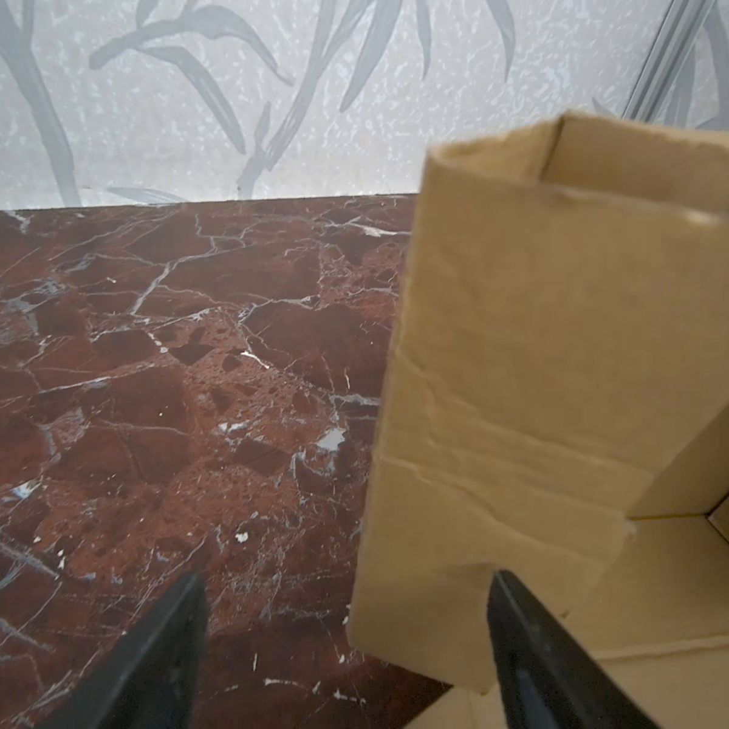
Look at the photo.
Horizontally, the cardboard box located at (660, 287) is offset from the gripper to the right.
In the end effector frame, the vertical misalignment between the approach axis and the cardboard box is 0.071 meters up.
